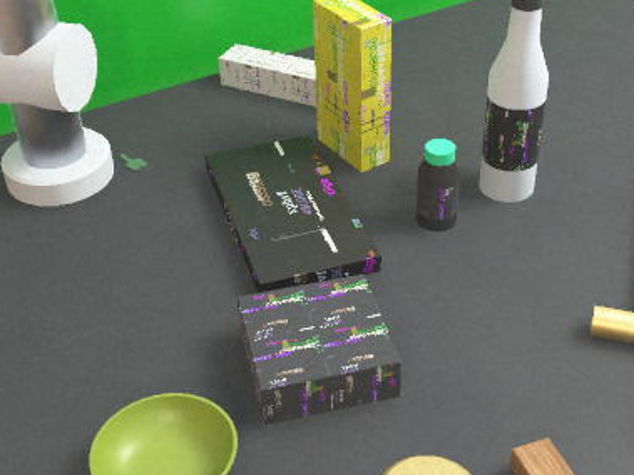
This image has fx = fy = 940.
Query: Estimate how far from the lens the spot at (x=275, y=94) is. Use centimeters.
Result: 120.2
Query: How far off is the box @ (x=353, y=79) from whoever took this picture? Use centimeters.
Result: 100.4
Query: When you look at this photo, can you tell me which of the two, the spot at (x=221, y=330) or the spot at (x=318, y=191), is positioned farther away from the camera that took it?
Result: spot at (x=318, y=191)
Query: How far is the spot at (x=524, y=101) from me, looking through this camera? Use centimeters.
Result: 93.6
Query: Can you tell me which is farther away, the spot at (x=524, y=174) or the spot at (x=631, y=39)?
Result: spot at (x=631, y=39)
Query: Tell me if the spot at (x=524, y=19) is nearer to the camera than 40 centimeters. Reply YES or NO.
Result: NO
